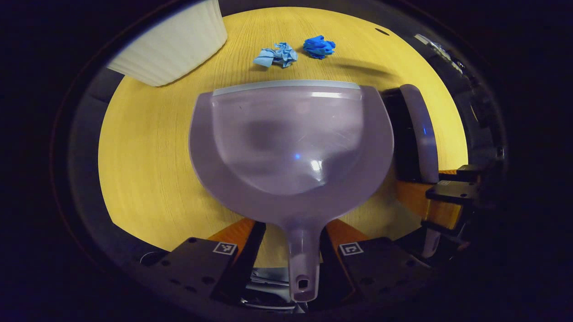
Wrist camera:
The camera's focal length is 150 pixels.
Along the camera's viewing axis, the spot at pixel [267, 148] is 15.1 centimetres out.
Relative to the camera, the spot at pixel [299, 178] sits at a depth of 14.8 centimetres.
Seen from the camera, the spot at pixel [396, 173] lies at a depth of 15.7 centimetres.
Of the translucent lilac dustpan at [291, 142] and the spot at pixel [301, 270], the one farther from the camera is the translucent lilac dustpan at [291, 142].
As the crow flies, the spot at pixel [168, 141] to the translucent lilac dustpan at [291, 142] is 16.8 centimetres.
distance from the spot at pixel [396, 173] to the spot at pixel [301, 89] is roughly 17.3 centimetres
